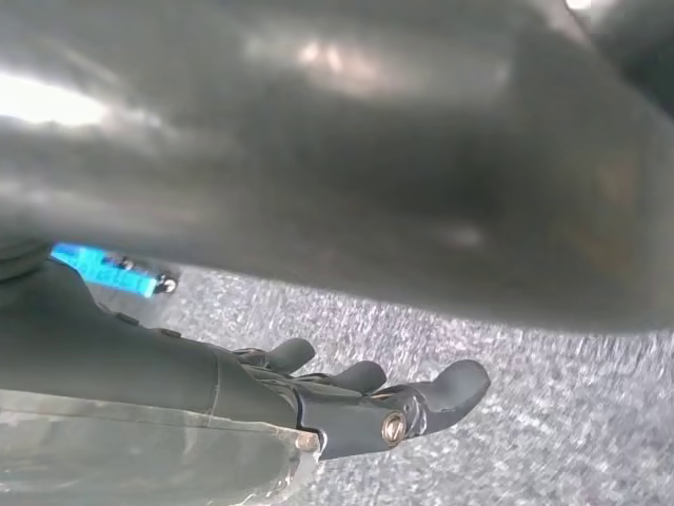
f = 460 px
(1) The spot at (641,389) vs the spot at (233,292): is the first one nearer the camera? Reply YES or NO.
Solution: YES
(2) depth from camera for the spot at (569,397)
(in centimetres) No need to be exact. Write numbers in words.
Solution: fifty-four centimetres
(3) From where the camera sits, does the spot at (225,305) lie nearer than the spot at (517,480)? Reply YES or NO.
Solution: NO
